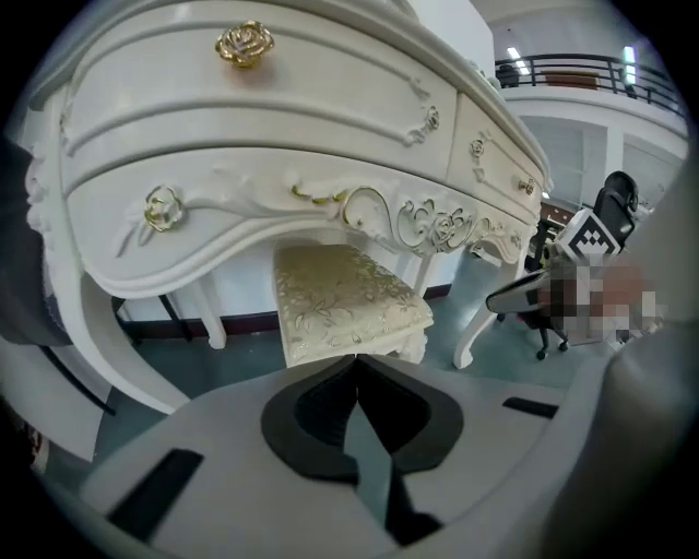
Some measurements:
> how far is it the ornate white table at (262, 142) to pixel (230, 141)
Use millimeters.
19 mm
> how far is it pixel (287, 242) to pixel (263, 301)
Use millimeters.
256 mm
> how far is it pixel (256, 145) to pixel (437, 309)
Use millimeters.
1106 mm
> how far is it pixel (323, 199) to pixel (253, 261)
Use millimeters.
507 mm
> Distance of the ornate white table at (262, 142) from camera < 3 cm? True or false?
false
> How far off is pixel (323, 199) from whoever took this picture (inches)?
4.4 in
